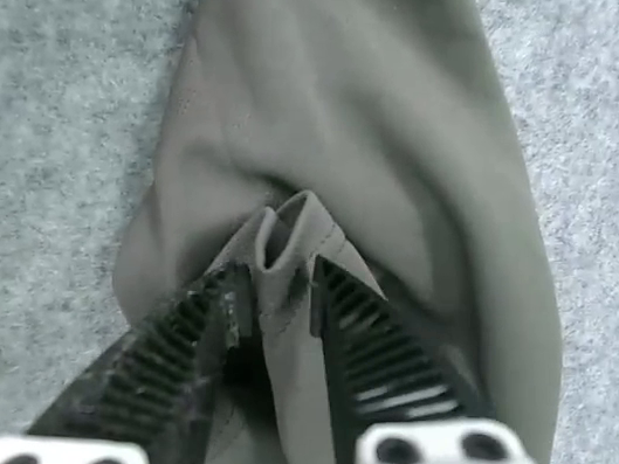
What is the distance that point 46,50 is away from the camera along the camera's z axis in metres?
0.144

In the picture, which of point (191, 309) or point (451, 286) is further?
point (451, 286)

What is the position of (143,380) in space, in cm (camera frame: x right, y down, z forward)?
(-2.9, 2.6, 9.4)

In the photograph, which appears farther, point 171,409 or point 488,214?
point 488,214

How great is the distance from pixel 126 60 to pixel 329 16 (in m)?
0.059

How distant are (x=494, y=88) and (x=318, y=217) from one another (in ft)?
0.220

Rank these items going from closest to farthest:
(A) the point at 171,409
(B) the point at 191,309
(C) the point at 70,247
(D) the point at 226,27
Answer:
(A) the point at 171,409, (B) the point at 191,309, (D) the point at 226,27, (C) the point at 70,247

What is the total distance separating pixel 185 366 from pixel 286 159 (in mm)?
69

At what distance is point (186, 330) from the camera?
107 mm

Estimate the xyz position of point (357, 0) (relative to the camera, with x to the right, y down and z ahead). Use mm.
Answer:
(13, -64, 146)

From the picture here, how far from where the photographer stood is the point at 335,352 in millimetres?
103

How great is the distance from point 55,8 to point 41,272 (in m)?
0.080

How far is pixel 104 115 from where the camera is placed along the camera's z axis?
6.05 inches

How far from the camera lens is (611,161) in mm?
206

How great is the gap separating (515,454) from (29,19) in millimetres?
151

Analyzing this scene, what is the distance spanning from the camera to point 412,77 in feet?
0.502

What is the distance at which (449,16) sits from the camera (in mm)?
151

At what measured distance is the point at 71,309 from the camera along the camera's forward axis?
172 millimetres

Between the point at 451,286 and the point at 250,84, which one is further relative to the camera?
the point at 451,286

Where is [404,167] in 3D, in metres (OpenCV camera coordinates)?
(0.028, -0.019, 0.158)

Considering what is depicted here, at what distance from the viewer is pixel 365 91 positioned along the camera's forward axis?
0.149 metres

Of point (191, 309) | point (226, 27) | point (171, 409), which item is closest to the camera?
point (171, 409)
